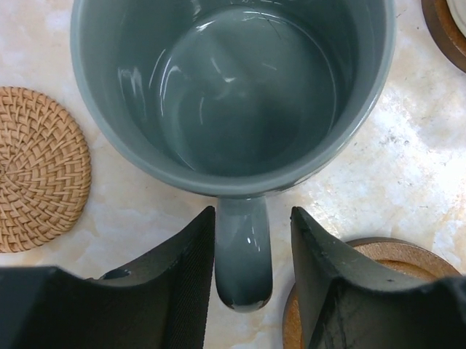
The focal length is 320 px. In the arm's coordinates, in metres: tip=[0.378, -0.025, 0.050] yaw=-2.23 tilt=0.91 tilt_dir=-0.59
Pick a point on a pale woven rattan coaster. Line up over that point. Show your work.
Pale woven rattan coaster: at (8, 171)
Where the gripper would land: (253, 215)
Offset right in the picture ≈ -0.143 m
Offset up in the picture ≈ 0.022 m
Picture right, in the arm's axes = (cos(yaw), sin(yaw)) = (cos(-2.23), sin(-2.23)) = (-0.612, -0.790)
Picture up, in the arm's axes = (-sin(yaw), cos(yaw)) = (0.790, -0.612)
Move = offset right × picture right + offset up × picture up = -0.143 × (-0.612, -0.790) + 0.022 × (0.790, -0.612) = (0.105, 0.100) m
Goal = tip + move = (0.378, -0.025) + (0.105, 0.100) = (0.483, 0.075) m
Distance to move = √(0.105² + 0.100²) = 0.145 m
Lined up before moving (within 0.02 m)? 0.145 ≥ 0.02, so no
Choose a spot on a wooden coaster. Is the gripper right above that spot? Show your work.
Wooden coaster: at (384, 254)
Where the gripper would land: (253, 215)
Offset right in the picture ≈ 0.068 m
Offset up in the picture ≈ -0.023 m
Picture right, in the arm's axes = (cos(yaw), sin(yaw)) = (cos(-2.23), sin(-2.23)) = (-0.612, -0.790)
Picture up, in the arm's axes = (-sin(yaw), cos(yaw)) = (0.790, -0.612)
Move = offset right × picture right + offset up × picture up = 0.068 × (-0.612, -0.790) + (-0.023) × (0.790, -0.612) = (-0.060, -0.040) m
Goal = tip + move = (0.378, -0.025) + (-0.060, -0.040) = (0.318, -0.065) m
Distance to move = √((-0.060)² + (-0.040)²) = 0.072 m
Lined up (within 0.02 m)? 0.072 ≥ 0.02, so no
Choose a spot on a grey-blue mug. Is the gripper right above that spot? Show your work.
Grey-blue mug: at (231, 87)
Where the gripper would land: (253, 215)
Offset right in the picture ≈ -0.014 m
Offset up in the picture ≈ 0.067 m
Picture right, in the arm's axes = (cos(yaw), sin(yaw)) = (cos(-2.23), sin(-2.23)) = (-0.612, -0.790)
Picture up, in the arm's axes = (-sin(yaw), cos(yaw)) = (0.790, -0.612)
Move = offset right × picture right + offset up × picture up = -0.014 × (-0.612, -0.790) + 0.067 × (0.790, -0.612) = (0.061, -0.030) m
Goal = tip + move = (0.378, -0.025) + (0.061, -0.030) = (0.439, -0.055) m
Distance to move = √(0.061² + (-0.030)²) = 0.068 m
Lined up (within 0.02 m)? 0.068 ≥ 0.02, so no
